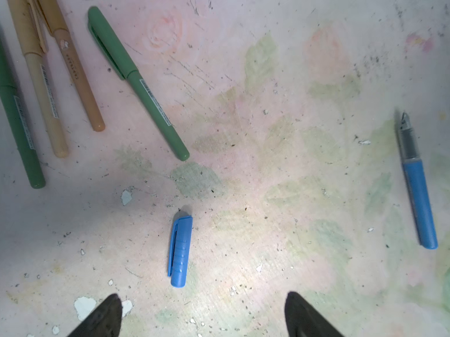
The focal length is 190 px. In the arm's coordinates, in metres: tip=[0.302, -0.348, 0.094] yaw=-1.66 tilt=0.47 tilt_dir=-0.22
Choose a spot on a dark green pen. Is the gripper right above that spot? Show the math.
Dark green pen: pixel (9, 99)
Spot straight below the gripper: (193, 248)
Error right in the image ≈ -0.152 m
Error up in the image ≈ 0.121 m
Image right, in the arm's axes = (cos(yaw), sin(yaw)) = (cos(-1.66), sin(-1.66)) = (-0.089, -0.996)
Image up, in the arm's axes = (-sin(yaw), cos(yaw)) = (0.996, -0.089)
Move = error right × image right + error up × image up = -0.152 × (-0.089, -0.996) + 0.121 × (0.996, -0.089) = (0.134, 0.141) m
New position = tip + move = (0.302, -0.348) + (0.134, 0.141) = (0.436, -0.207) m
Length of the move = √(0.134² + 0.141²) = 0.195 m
Lined up (within 0.02 m)? 0.195 ≥ 0.02, so no
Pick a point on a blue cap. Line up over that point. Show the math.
Blue cap: pixel (180, 250)
Spot straight below the gripper: (193, 248)
Error right in the image ≈ -0.011 m
Error up in the image ≈ 0.001 m
Image right, in the arm's axes = (cos(yaw), sin(yaw)) = (cos(-1.66), sin(-1.66)) = (-0.089, -0.996)
Image up, in the arm's axes = (-sin(yaw), cos(yaw)) = (0.996, -0.089)
Move = error right × image right + error up × image up = -0.011 × (-0.089, -0.996) + 0.001 × (0.996, -0.089) = (0.002, 0.011) m
New position = tip + move = (0.302, -0.348) + (0.002, 0.011) = (0.304, -0.337) m
Length of the move = √(0.002² + 0.011²) = 0.011 m
Lined up to begin with (within 0.02 m)? 0.011 < 0.02, so yes
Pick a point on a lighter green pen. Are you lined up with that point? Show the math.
Lighter green pen: pixel (138, 82)
Spot straight below the gripper: (193, 248)
Error right in the image ≈ -0.047 m
Error up in the image ≈ 0.135 m
Image right, in the arm's axes = (cos(yaw), sin(yaw)) = (cos(-1.66), sin(-1.66)) = (-0.089, -0.996)
Image up, in the arm's axes = (-sin(yaw), cos(yaw)) = (0.996, -0.089)
Move = error right × image right + error up × image up = -0.047 × (-0.089, -0.996) + 0.135 × (0.996, -0.089) = (0.139, 0.035) m
New position = tip + move = (0.302, -0.348) + (0.139, 0.035) = (0.441, -0.313) m
Length of the move = √(0.139² + 0.035²) = 0.143 m
Lined up (within 0.02 m)? 0.143 ≥ 0.02, so no
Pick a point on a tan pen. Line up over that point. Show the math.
Tan pen: pixel (42, 77)
Spot straight below the gripper: (193, 248)
Error right in the image ≈ -0.127 m
Error up in the image ≈ 0.138 m
Image right, in the arm's axes = (cos(yaw), sin(yaw)) = (cos(-1.66), sin(-1.66)) = (-0.089, -0.996)
Image up, in the arm's axes = (-sin(yaw), cos(yaw)) = (0.996, -0.089)
Move = error right × image right + error up × image up = -0.127 × (-0.089, -0.996) + 0.138 × (0.996, -0.089) = (0.149, 0.114) m
New position = tip + move = (0.302, -0.348) + (0.149, 0.114) = (0.451, -0.234) m
Length of the move = √(0.149² + 0.114²) = 0.188 m
Lined up to begin with (within 0.02 m)? 0.188 ≥ 0.02, so no
